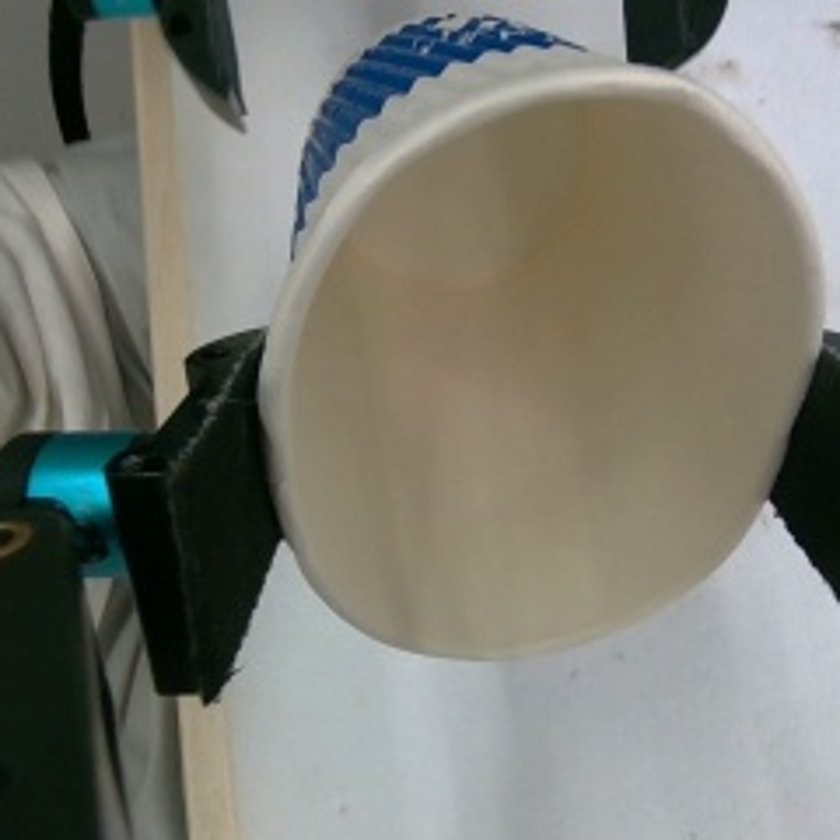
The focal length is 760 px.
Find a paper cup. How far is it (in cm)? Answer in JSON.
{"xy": [544, 337], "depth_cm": 15.9}
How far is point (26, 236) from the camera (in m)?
0.333
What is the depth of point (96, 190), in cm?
36.4
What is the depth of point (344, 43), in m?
0.290
